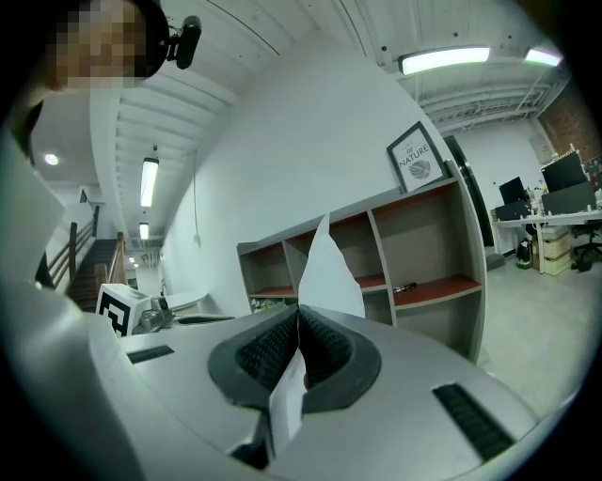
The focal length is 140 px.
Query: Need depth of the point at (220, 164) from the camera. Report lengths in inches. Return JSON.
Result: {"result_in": 41.9}
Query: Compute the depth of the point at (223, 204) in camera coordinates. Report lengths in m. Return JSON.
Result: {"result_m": 1.014}
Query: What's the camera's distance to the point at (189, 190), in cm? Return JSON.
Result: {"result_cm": 153.3}
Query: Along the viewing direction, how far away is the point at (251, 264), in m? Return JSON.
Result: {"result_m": 0.721}
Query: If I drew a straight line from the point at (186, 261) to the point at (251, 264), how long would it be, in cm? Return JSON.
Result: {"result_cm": 160.4}
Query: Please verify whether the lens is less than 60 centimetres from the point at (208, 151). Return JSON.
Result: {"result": false}
